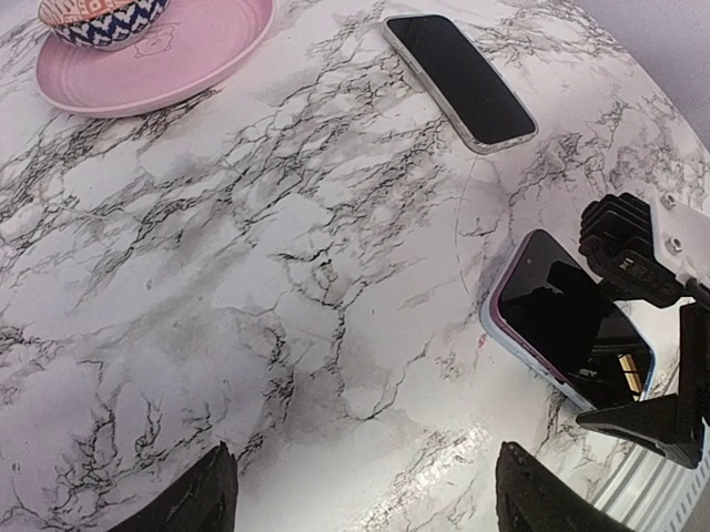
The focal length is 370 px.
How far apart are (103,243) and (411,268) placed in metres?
0.182

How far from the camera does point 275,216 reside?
20.8cm

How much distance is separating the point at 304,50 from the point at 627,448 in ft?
1.266

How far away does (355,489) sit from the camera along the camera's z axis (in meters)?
0.170

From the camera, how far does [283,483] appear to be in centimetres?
16.5

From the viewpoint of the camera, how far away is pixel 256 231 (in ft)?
0.667

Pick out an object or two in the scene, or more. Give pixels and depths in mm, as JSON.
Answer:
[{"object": "phone", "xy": [556, 316], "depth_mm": 202}]

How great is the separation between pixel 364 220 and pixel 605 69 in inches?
15.63

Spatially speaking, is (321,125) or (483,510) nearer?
(483,510)

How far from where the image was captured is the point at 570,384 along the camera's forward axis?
19.3 centimetres

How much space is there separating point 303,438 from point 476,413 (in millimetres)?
96

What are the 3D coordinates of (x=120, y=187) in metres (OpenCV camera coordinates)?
(-0.149, -0.053, 0.194)

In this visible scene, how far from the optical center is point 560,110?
0.965 feet

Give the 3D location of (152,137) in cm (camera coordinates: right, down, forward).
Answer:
(-13.8, -8.9, 20.9)

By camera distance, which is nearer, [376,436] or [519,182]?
[376,436]

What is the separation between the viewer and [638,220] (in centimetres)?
11.7

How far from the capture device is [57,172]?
0.618 ft
